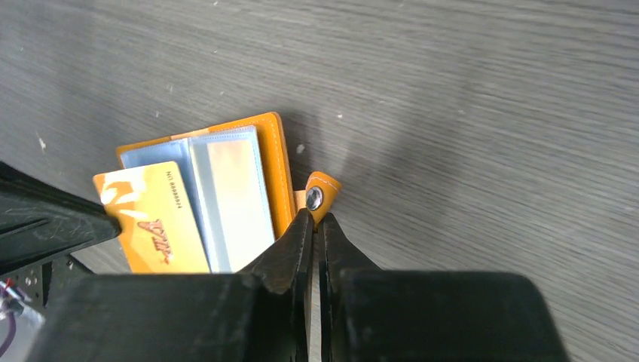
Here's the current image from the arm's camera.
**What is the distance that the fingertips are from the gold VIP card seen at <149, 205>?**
12 centimeters

